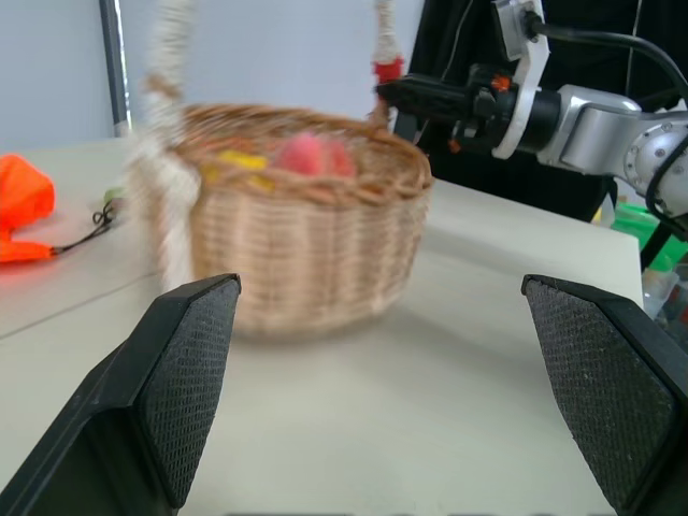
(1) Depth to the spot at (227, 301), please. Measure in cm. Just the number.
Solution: 9.4
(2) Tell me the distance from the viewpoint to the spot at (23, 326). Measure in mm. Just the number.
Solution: 283
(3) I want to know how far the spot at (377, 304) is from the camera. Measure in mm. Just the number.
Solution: 300
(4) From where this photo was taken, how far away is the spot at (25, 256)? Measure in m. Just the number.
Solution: 0.339
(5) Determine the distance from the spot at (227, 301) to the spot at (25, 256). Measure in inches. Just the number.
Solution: 13.3
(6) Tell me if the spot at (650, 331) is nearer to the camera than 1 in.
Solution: nope
